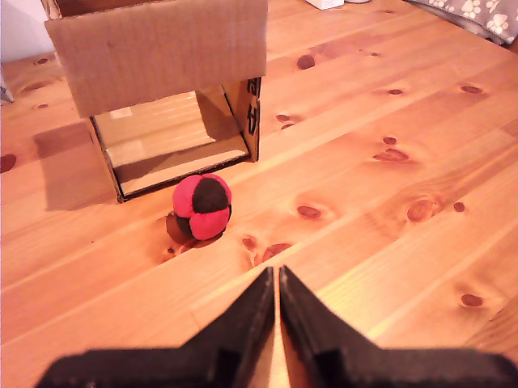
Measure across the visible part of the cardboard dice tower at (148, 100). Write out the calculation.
Physical size ≈ 15.6 cm
Edge pixels: (74, 100), (259, 100)
Size in pixels = 259 − 74 = 185 px
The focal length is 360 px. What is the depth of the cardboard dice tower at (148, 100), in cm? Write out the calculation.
Distance = focal length × physical size ÷ size in pixels = 360 × 15.6 ÷ 185 = 30.4 cm
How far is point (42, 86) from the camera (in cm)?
48.0
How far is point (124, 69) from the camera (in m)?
0.27
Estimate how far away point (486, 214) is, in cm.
35.8
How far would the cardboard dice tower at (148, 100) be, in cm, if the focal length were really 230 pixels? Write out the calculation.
Distance = focal length × physical size ÷ size in pixels = 230 × 15.6 ÷ 185 = 19.4 cm
